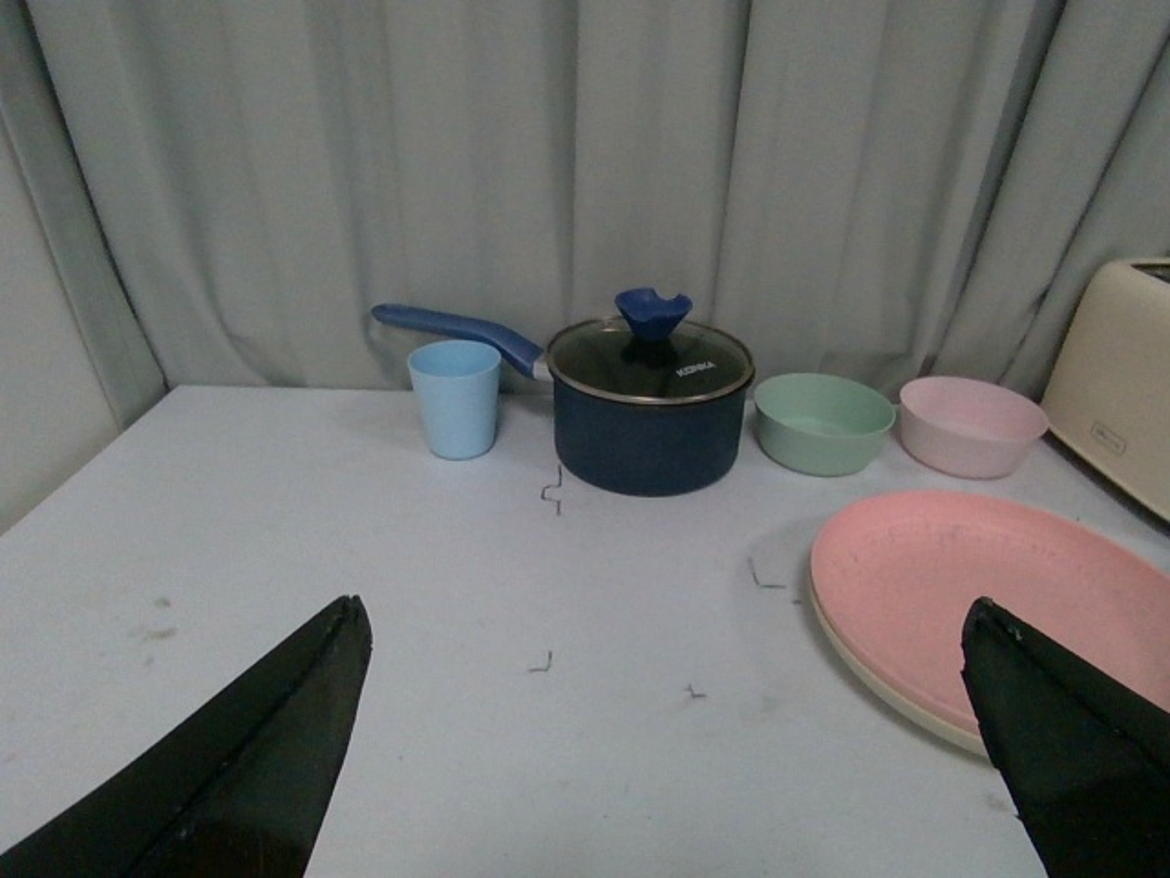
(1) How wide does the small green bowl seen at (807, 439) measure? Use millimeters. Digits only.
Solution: 112
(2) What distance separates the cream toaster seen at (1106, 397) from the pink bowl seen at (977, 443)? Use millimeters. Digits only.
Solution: 119
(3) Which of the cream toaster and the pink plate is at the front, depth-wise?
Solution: pink plate
